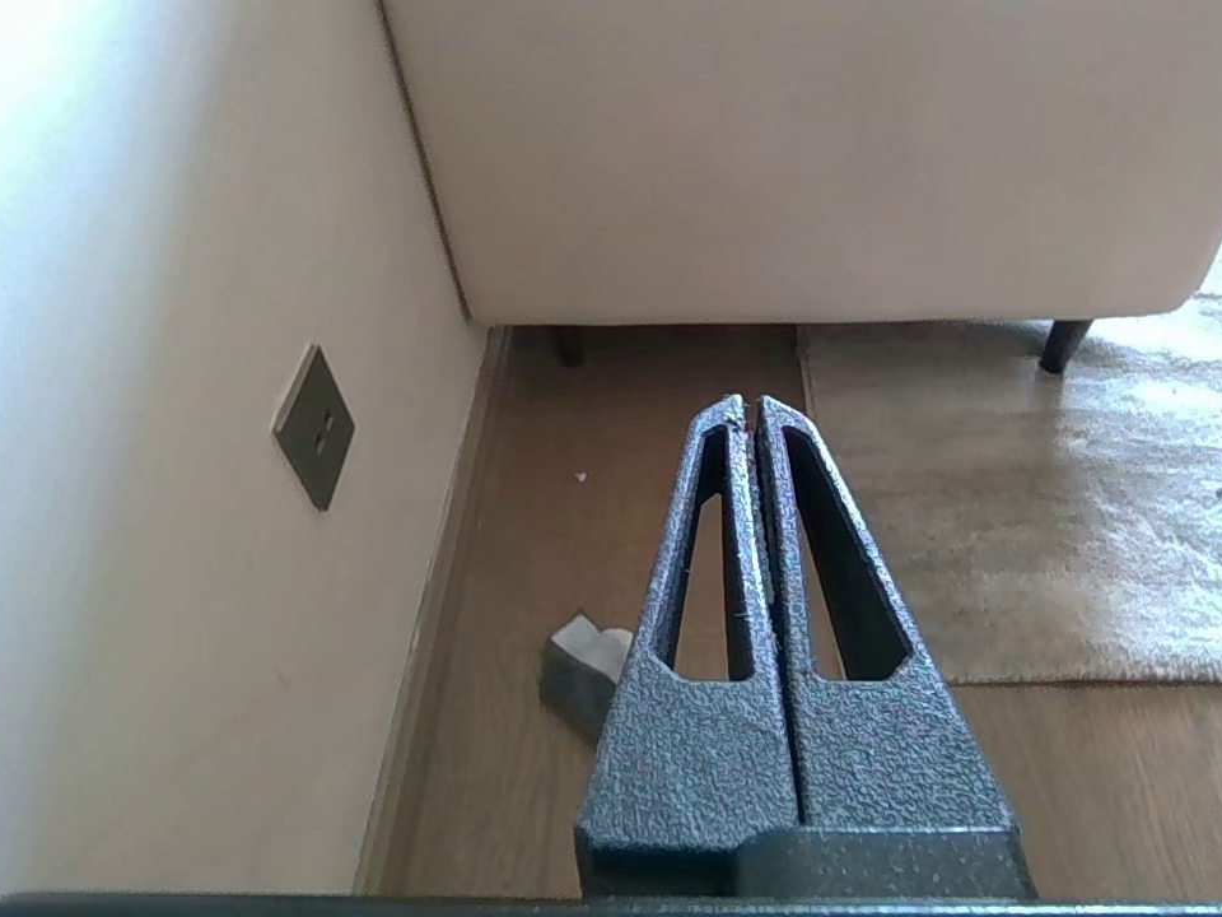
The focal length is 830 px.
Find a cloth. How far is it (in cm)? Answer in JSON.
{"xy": [583, 674], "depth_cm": 81.8}
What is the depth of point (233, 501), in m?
0.473
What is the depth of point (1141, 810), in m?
0.747
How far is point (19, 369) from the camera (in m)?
0.322
